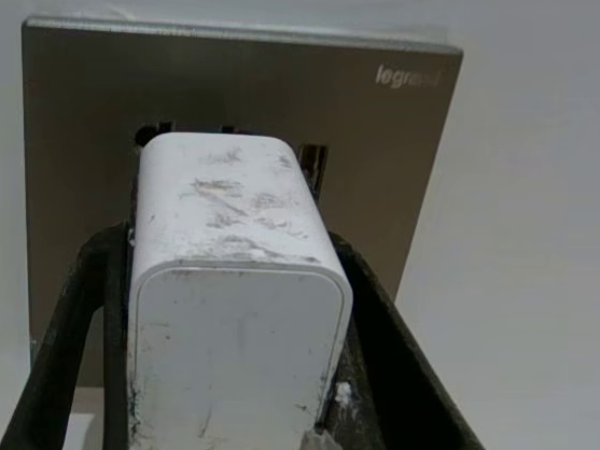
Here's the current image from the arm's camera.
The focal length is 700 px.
Operator: What's the depth to the square grey metal wall socket at (x=240, y=97)?
Robot: 14.1 cm
Operator: Determine the distance from the scuffed white cube adapter at (x=231, y=355) to the square grey metal wall socket at (x=240, y=97).
Robot: 6.2 cm
Operator: Which of the scuffed white cube adapter at (x=231, y=355) and pixel (x=559, y=370) is the camera farther from?
Robot: pixel (x=559, y=370)
Operator: What depth would a depth sensor at the camera report for pixel (x=154, y=104)?
Robot: 13.8 cm
Operator: Find the distance between pixel (x=550, y=433) and the camera.
Robot: 20.9 cm
Operator: Quick check: how far is pixel (x=125, y=4) from pixel (x=486, y=57)?
Robot: 7.4 cm
Operator: Say how far pixel (x=559, y=370) is from pixel (x=154, y=104).
Robot: 13.0 cm
